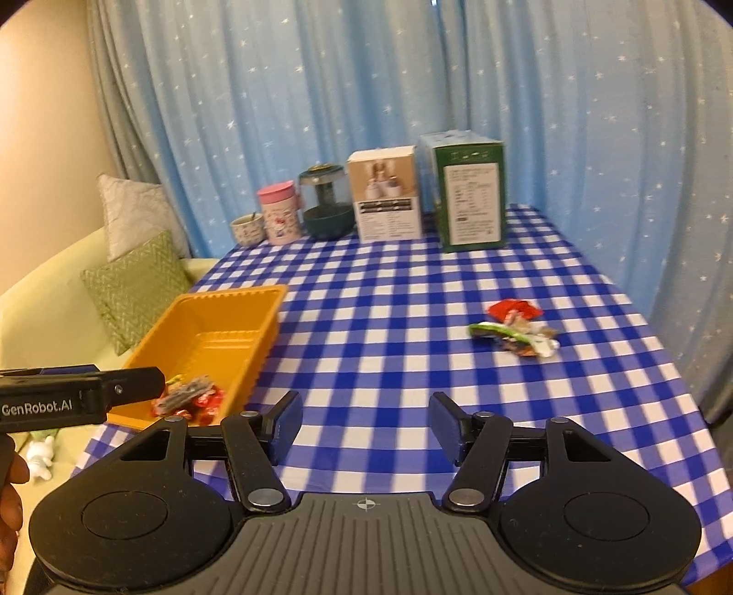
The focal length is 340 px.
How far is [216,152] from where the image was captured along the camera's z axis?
111.4cm

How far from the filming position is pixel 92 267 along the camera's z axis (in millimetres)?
1048

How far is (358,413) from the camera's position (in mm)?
363

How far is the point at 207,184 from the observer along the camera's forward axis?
3.959 feet

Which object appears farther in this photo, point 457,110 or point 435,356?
point 457,110

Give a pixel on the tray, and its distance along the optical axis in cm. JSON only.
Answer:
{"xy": [229, 293], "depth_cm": 50.0}

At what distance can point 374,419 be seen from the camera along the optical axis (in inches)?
13.87

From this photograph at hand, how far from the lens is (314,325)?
0.508 m

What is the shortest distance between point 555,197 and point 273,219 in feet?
2.407

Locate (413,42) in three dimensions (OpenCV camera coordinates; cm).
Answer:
(11.3, -63.8, 60.2)

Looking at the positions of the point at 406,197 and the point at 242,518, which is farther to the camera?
the point at 406,197

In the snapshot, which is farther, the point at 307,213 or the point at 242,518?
the point at 307,213

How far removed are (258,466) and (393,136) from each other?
0.985 metres

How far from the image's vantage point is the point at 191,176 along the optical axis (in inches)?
46.88

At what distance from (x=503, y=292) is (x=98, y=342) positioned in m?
1.447

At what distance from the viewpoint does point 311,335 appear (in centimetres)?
49.0

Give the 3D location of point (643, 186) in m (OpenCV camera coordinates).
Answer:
(0.746, -0.349, 0.643)

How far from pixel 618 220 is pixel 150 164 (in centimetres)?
187.1
